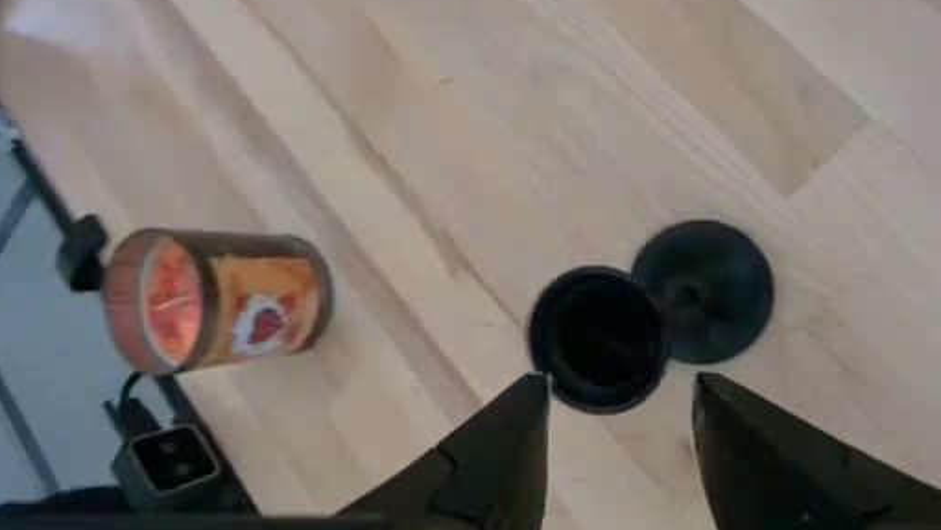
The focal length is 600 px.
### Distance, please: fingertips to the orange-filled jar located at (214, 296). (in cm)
26.2 centimeters in a straight line.

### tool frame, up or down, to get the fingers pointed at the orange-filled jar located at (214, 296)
Move down.

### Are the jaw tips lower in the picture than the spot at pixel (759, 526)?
No.

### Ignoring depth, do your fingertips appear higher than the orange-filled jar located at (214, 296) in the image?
No.

